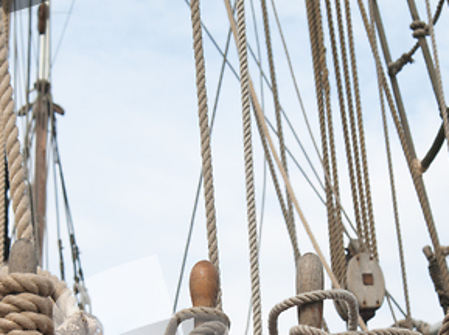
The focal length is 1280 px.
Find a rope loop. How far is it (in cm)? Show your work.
Location: (309, 300)
Endpoints: (269, 318), (356, 300)
Size in pixels = √((356 − 269)² + (318 − 300)²) = 89 px
True size ≈ 13.6 cm
Distance = focal length × true size ÷ size in pixels = 1280 × 13.6 ÷ 89 = 195.6 cm
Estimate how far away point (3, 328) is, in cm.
179.8
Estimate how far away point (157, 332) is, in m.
1.883
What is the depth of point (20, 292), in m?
1.829
